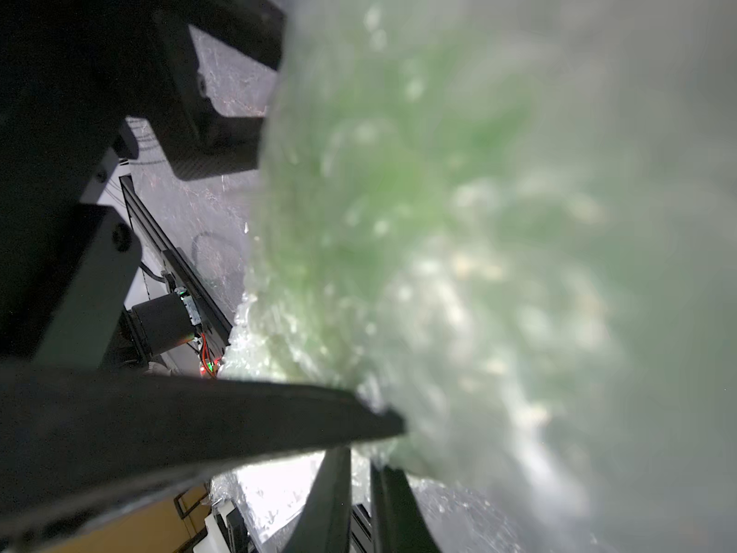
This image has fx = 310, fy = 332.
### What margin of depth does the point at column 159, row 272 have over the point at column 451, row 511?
I'd say 30.7 centimetres.

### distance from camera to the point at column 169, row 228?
I'd say 41.6 centimetres.

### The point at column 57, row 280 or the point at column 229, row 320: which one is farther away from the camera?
The point at column 229, row 320, it's more distant.

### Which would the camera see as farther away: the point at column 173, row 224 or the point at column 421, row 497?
The point at column 173, row 224 is more distant.

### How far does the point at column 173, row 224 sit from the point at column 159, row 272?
~12.8 centimetres

